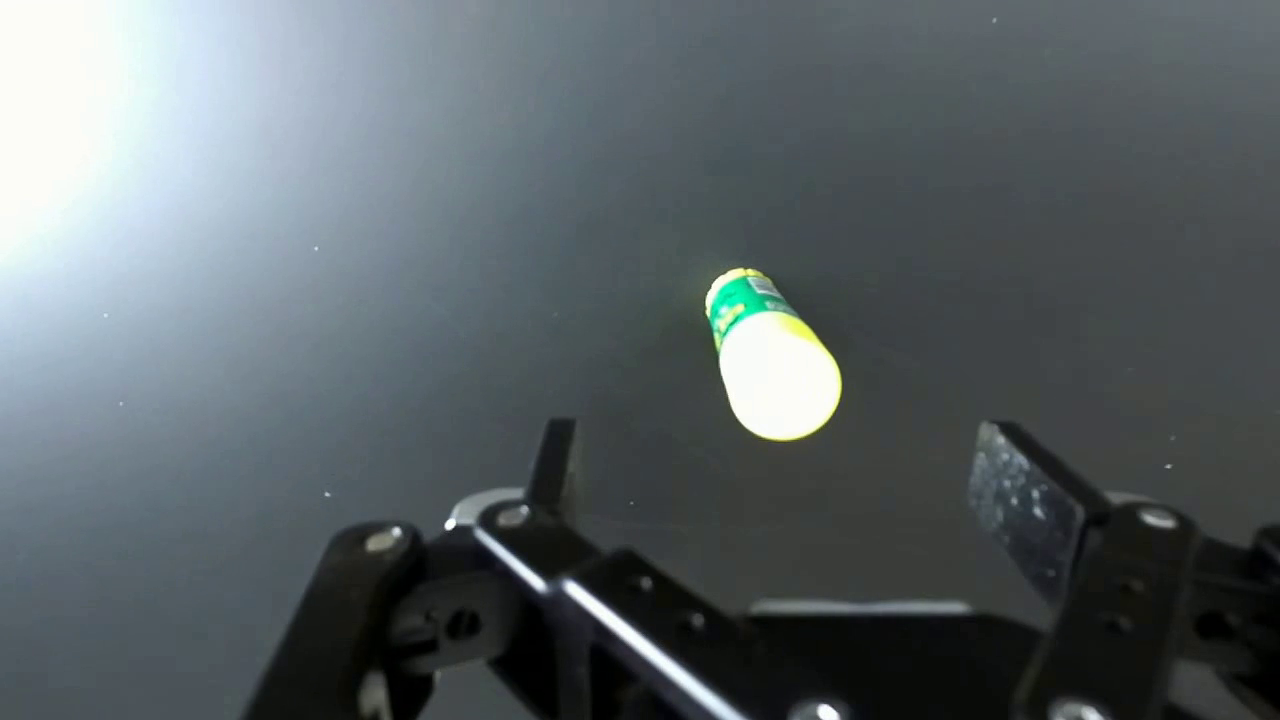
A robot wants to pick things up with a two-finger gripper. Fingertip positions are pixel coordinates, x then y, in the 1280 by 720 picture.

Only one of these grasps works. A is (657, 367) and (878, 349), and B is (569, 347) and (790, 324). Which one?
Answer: A

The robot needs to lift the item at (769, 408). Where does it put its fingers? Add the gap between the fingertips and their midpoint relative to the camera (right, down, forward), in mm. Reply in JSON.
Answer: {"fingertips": [[692, 394], [846, 319]], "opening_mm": 52, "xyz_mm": [38, -2, 226]}

